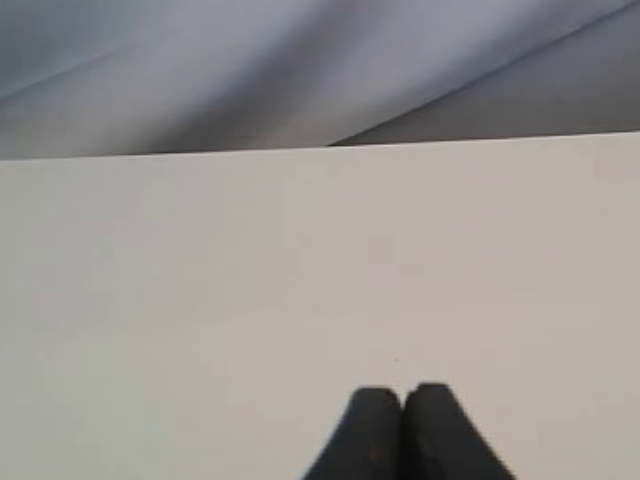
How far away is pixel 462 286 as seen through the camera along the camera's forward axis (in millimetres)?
494

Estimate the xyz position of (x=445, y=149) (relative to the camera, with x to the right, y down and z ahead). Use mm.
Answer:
(96, -70, 661)

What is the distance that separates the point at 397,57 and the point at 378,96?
4.9 cm

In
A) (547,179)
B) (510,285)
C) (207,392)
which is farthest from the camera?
(547,179)

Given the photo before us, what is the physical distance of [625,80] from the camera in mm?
917

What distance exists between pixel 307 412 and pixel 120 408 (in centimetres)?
9.3

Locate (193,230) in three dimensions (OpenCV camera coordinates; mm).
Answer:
(-84, -6, 585)

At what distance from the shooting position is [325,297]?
1.641 ft

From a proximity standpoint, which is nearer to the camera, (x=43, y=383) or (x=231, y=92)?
(x=43, y=383)

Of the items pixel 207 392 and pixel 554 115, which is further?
pixel 554 115

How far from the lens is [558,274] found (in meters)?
0.495

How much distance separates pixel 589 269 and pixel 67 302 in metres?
0.306

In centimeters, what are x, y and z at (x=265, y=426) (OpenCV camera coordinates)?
(-2.6, 8.8, 41.2)

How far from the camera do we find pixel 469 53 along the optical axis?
0.906 metres

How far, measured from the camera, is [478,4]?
0.877m

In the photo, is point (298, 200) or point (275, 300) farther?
point (298, 200)

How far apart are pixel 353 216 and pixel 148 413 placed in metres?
0.212

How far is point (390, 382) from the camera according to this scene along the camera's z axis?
42.9 cm

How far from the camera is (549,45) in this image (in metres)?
0.899

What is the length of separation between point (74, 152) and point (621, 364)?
28.87 inches

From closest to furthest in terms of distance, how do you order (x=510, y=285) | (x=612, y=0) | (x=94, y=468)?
(x=94, y=468) → (x=510, y=285) → (x=612, y=0)

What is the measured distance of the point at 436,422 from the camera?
0.102 m

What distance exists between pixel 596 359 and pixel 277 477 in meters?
0.169
